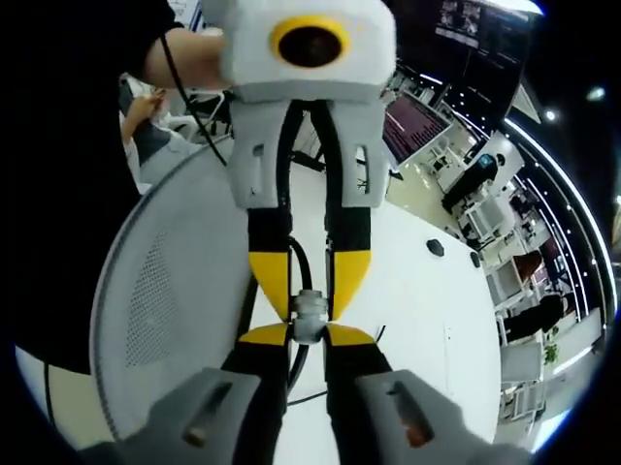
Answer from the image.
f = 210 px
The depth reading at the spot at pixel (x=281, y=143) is 0.098 metres.
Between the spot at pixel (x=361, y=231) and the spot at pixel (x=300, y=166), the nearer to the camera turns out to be the spot at pixel (x=361, y=231).
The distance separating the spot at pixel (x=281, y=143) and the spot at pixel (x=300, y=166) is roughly 0.566 metres.
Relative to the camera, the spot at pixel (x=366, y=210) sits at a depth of 0.101 metres.
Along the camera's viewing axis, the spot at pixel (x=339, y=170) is 0.101 metres out.
